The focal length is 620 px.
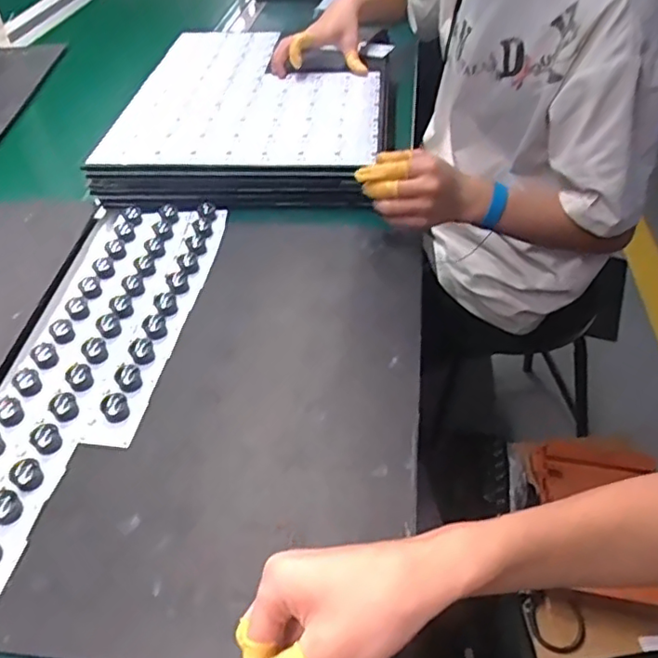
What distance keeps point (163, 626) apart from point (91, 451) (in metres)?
0.158

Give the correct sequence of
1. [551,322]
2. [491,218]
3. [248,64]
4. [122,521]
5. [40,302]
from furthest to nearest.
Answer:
1. [551,322]
2. [248,64]
3. [491,218]
4. [40,302]
5. [122,521]

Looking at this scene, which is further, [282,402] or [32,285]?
[32,285]

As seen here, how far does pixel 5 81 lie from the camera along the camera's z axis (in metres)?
1.069

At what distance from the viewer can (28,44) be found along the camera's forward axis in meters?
1.242

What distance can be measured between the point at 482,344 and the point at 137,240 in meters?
0.558

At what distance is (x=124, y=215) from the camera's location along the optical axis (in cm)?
72.6

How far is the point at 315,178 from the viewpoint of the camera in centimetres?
71.7

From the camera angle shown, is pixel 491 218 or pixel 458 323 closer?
pixel 491 218

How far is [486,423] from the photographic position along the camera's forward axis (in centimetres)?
118.3

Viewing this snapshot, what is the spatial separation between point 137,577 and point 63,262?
15.08 inches

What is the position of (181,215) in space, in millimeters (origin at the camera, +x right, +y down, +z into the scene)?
(-177, -136, 739)

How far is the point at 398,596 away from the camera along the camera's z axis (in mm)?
317

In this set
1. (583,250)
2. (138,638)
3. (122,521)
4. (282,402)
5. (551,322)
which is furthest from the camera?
(551,322)

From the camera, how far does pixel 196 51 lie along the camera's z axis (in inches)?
39.71

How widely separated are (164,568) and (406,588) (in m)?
0.191

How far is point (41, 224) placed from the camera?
72.8 centimetres

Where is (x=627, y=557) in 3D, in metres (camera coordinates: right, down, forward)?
(0.188, 0.144, 0.388)

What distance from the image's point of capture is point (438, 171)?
25.48 inches

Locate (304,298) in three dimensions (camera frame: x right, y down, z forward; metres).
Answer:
(-0.023, -0.028, 0.582)

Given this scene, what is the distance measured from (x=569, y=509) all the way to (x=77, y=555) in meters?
0.332

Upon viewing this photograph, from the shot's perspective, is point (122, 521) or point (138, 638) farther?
point (122, 521)

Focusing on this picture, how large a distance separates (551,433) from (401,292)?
40.11 inches
